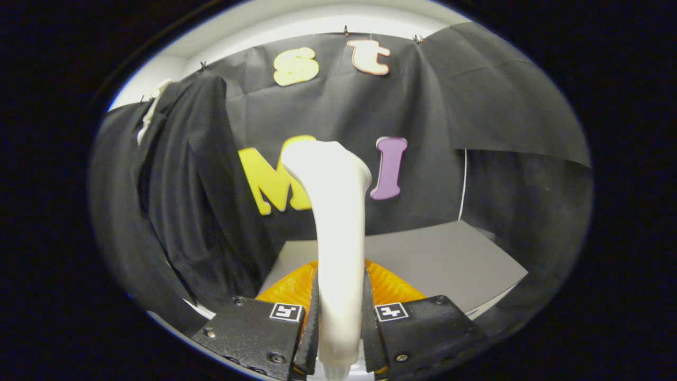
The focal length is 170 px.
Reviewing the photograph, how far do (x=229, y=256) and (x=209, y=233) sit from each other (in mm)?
60

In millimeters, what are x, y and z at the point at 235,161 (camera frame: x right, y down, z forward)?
(-181, -60, 238)

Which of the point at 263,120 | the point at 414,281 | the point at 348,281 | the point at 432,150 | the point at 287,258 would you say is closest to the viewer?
the point at 348,281

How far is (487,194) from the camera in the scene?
50.7cm

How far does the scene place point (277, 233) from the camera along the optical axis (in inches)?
27.08

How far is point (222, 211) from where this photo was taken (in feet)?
0.72

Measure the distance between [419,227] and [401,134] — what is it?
528 mm

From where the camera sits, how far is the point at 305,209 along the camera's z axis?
2.215 feet

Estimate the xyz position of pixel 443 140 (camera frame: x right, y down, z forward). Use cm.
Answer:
(44.6, -26.8, 62.9)

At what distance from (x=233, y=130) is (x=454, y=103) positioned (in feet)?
3.04

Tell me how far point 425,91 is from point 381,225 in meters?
0.78

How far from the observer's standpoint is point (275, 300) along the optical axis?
7.1 centimetres

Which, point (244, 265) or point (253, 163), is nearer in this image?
point (244, 265)

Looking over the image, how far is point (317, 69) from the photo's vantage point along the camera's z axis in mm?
529

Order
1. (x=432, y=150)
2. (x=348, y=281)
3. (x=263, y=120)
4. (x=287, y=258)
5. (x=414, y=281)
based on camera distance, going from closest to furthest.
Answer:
(x=348, y=281) < (x=414, y=281) < (x=287, y=258) < (x=263, y=120) < (x=432, y=150)

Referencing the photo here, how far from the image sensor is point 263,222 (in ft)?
1.06

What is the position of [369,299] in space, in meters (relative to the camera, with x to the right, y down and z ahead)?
(0.015, 0.067, 0.075)

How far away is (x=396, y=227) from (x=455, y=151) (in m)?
0.51

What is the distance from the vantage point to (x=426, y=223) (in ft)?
2.55

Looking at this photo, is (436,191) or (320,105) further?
(436,191)

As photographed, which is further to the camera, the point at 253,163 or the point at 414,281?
the point at 253,163

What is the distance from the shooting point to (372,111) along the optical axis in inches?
23.94

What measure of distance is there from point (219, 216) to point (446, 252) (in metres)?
0.44
